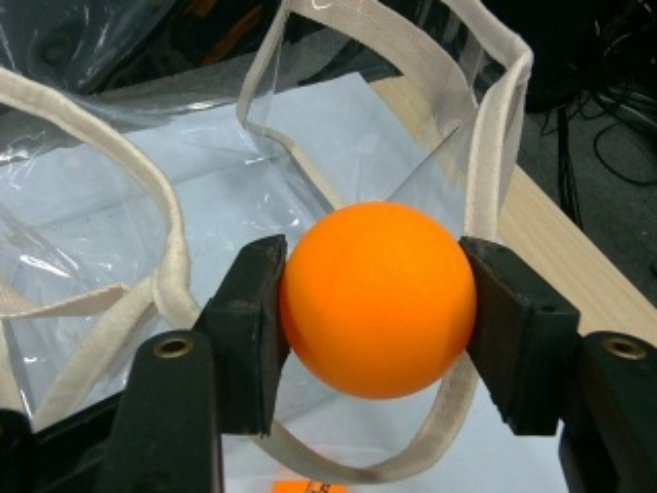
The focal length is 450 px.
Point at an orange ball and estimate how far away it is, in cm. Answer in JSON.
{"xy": [376, 290], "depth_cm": 7.7}
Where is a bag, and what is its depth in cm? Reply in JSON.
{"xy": [81, 247], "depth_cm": 31.2}
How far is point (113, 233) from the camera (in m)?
0.32
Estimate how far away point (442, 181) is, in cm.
15.9
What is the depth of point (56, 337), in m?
0.28
